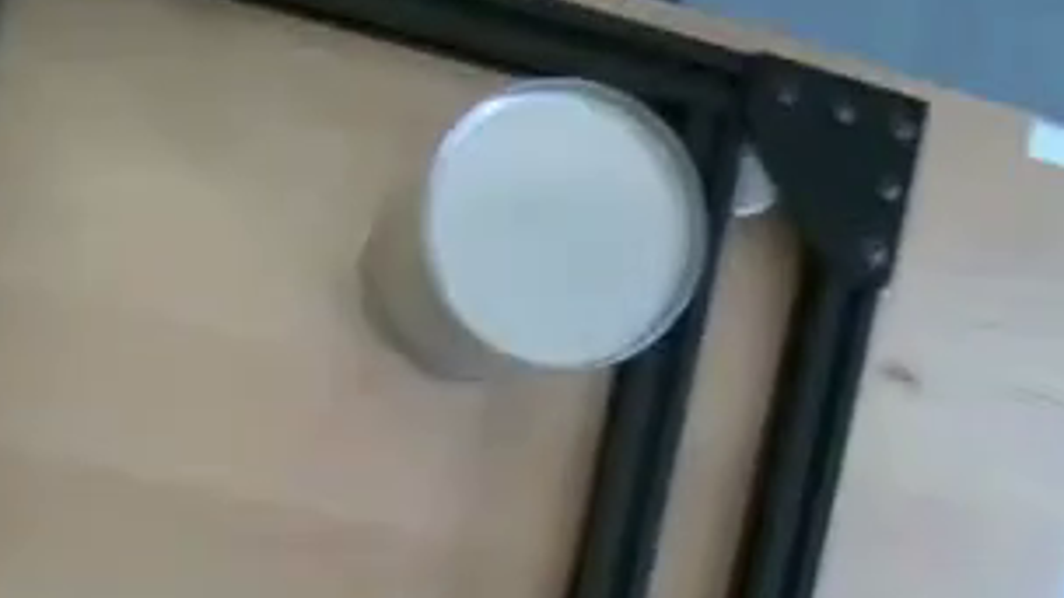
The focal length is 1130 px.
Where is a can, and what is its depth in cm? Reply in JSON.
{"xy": [533, 239], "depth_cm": 26.7}
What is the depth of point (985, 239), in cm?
37.0
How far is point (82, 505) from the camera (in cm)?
34.4
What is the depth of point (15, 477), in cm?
34.0
